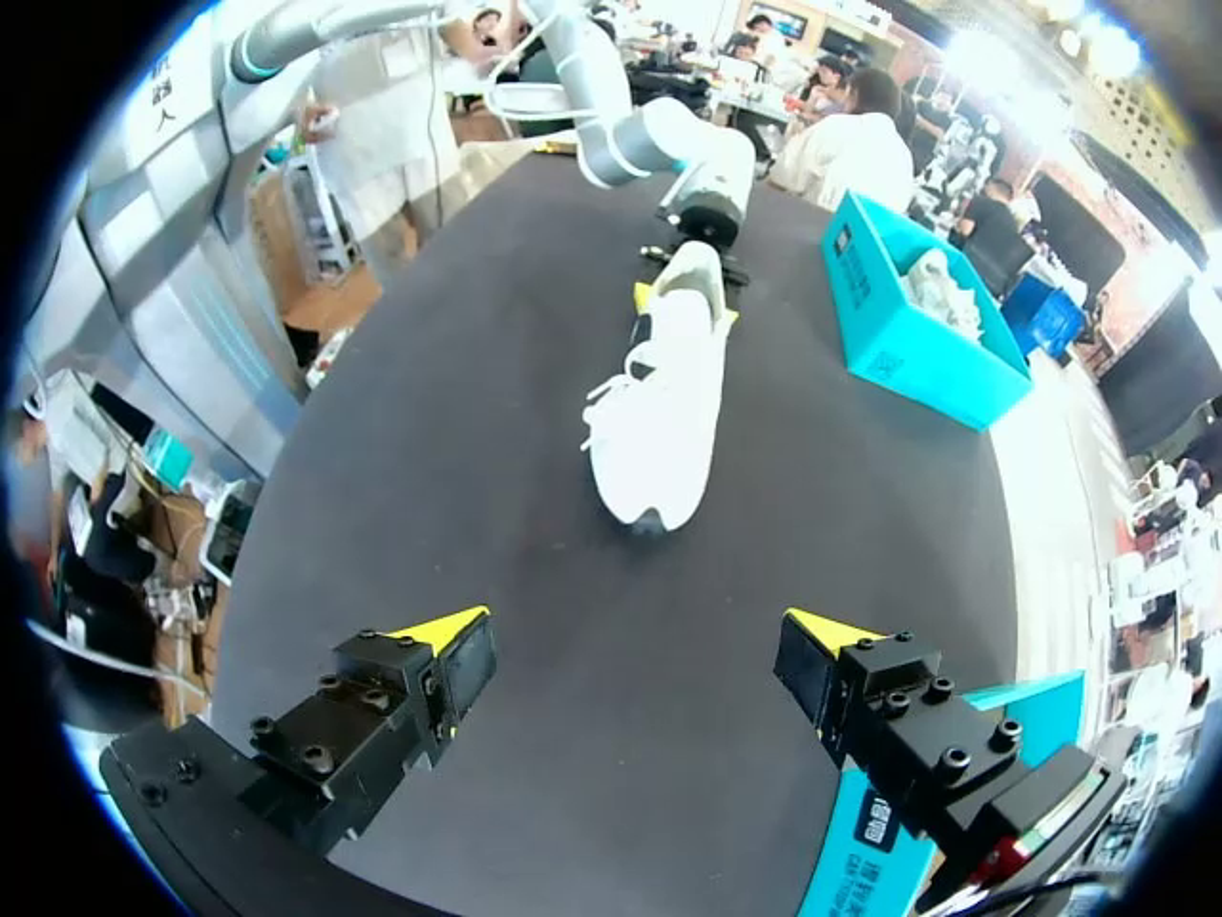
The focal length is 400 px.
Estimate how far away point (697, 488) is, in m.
0.32
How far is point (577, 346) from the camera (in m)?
0.43
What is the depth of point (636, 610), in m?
0.32
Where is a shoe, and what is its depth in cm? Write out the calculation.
Pixel: (652, 419)
Edge pixels: (614, 377), (720, 395)
Size in the image = sqrt((720 - 614)^2 + (395 - 377)^2) = 108 px
Actual size ≈ 9.0 cm
Depth = focal length * actual size / size in the image = 400 * 9.0 / 108 = 33.3 cm
